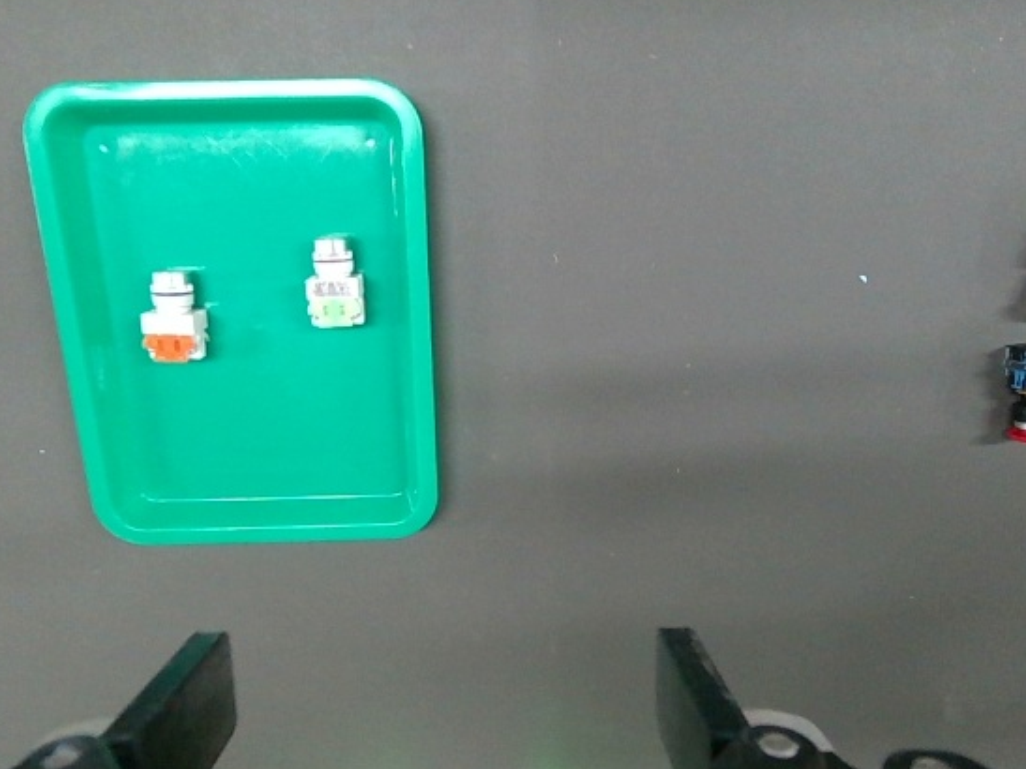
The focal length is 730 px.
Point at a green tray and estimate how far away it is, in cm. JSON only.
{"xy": [286, 437], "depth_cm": 56.8}
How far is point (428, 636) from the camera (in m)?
0.62
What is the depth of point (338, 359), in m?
0.55
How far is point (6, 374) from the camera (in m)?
0.55
